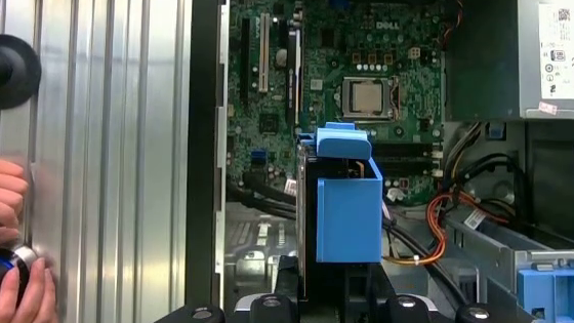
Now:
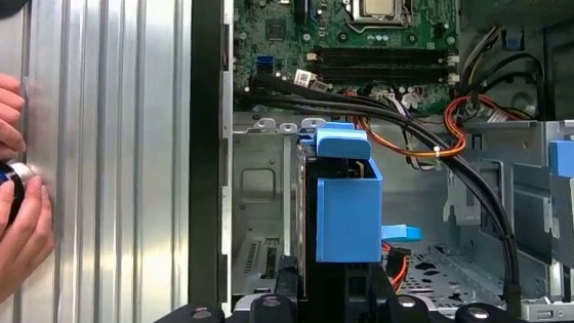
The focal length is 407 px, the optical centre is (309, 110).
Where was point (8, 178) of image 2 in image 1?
[13, 265]
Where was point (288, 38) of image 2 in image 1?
[280, 132]
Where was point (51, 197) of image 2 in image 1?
[55, 278]
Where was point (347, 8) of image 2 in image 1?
[338, 104]
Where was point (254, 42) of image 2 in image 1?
[248, 136]
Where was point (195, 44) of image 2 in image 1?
[189, 188]
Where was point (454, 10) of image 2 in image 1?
[440, 103]
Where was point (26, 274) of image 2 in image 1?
out of view
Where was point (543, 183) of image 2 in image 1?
[511, 308]
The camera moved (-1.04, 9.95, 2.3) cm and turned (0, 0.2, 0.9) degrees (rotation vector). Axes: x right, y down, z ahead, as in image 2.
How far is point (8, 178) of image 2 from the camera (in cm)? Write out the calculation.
Same point in image 1: (13, 265)
Lens distortion: small
Without the rotation = (13, 265) rotated by (0, -0.2, -0.9) degrees = (13, 270)
Disparity in y = 270 − 178 = 92 px
Pixels from centre = 270 − 110 = 160 px
Depth = (focal length × move down − pixels from centre × move ahead) / disparity = (407 × 9.95 − 160 × 2.3) / 92 = (4049.65 − 368) / 92 = 3681.65 / 92 = 40.0 cm
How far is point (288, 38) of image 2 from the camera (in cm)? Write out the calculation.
Same point in image 1: (280, 132)
Lens distortion: small
Without the rotation = (280, 132) rotated by (0, -0.2, -0.9) degrees = (279, 132)
Disparity in y = 132 − 38 = 94 px
Pixels from centre = 132 − 110 = 22 px
Depth = (focal length × move down − pixels from centre × move ahead) / disparity = (407 × 9.95 − 22 × 2.3) / 94 = (4049.65 − 50.6) / 94 = 3999.05 / 94 = 42.5 cm
